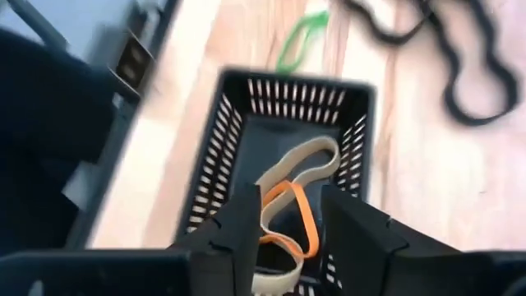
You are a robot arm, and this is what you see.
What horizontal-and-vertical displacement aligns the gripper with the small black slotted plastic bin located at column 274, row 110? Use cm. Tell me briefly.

It needs 0.2 centimetres to the left and 0.6 centimetres up.

